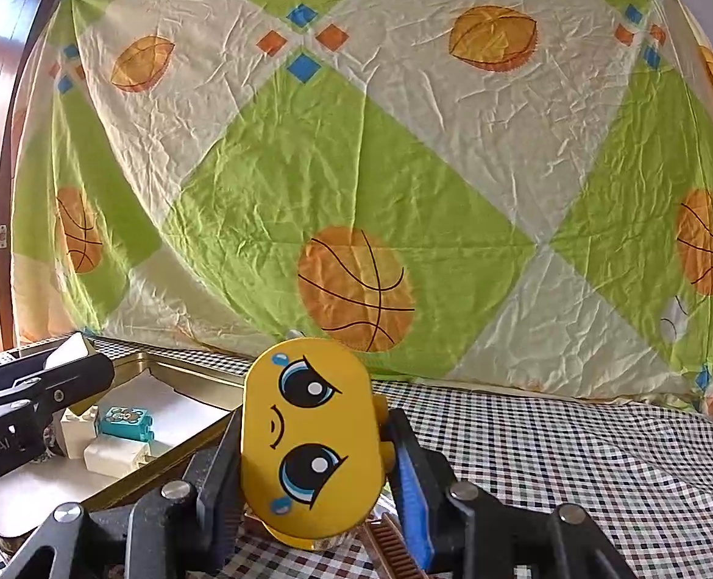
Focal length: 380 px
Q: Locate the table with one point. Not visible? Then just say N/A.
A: (587, 481)
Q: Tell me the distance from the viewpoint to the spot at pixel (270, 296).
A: 0.498 m or so.
